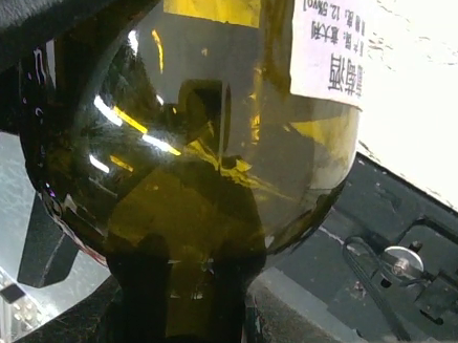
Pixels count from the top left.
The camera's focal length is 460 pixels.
Query: How far are you from the bottle? Measure from the fingertips.
Result: 7.8 centimeters
